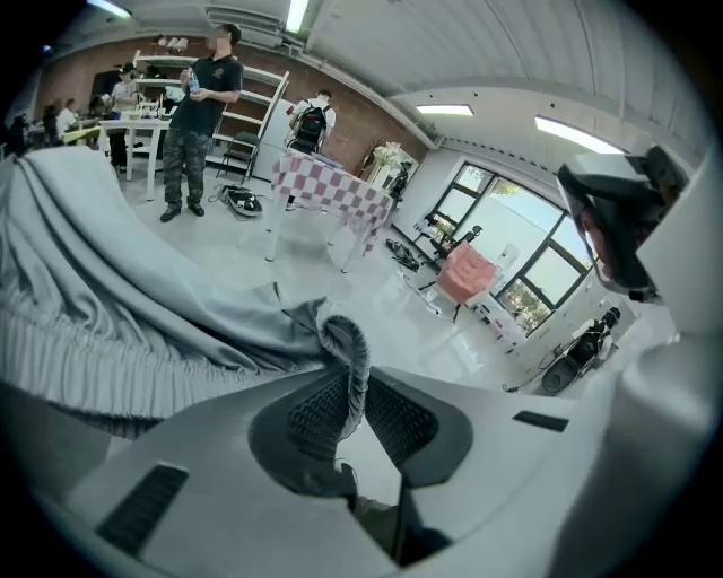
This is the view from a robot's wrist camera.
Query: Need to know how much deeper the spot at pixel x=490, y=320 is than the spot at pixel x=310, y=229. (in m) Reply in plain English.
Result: Approximately 0.60 meters.
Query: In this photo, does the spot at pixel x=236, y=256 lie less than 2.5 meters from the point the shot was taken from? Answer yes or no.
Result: yes
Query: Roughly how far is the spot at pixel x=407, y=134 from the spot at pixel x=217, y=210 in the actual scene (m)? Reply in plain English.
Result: Approximately 4.69 meters.
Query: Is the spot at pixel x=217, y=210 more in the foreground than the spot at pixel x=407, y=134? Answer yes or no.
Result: yes
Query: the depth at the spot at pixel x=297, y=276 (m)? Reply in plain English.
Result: Depth: 1.30 meters.
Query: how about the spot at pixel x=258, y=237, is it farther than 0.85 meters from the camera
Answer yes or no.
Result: yes
